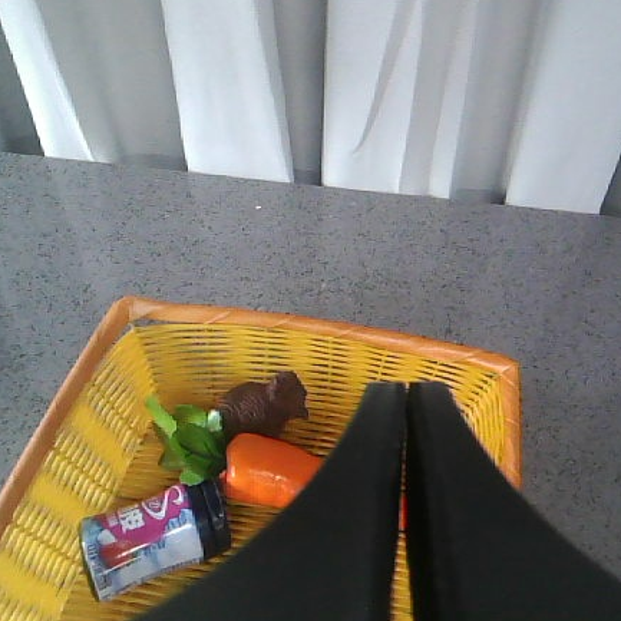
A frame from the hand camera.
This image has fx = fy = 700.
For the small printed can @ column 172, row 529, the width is 4.2 centimetres.
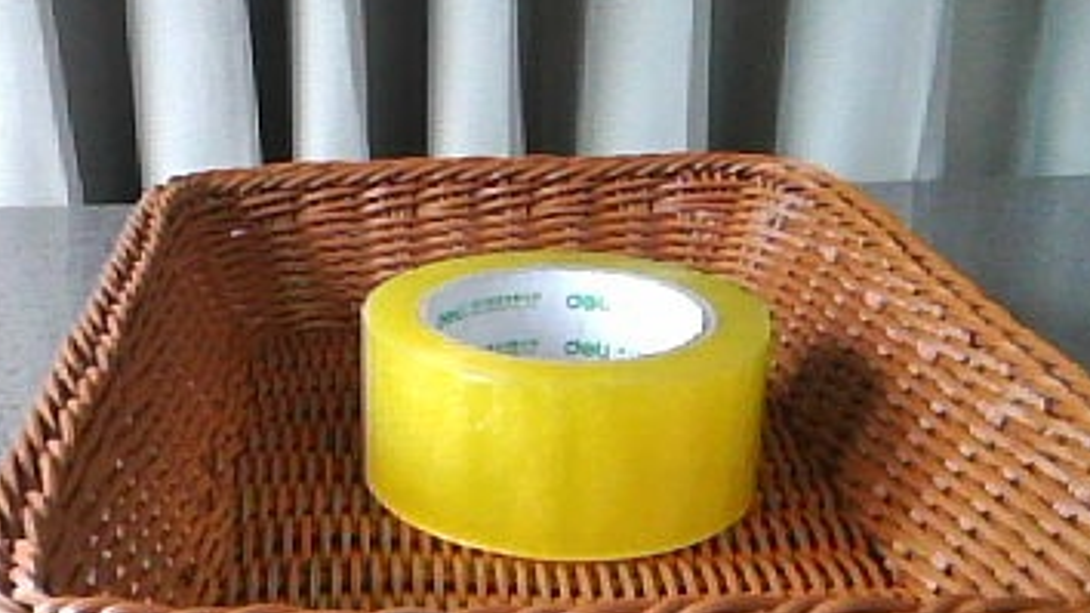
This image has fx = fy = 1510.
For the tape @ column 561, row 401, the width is 10.7 centimetres.
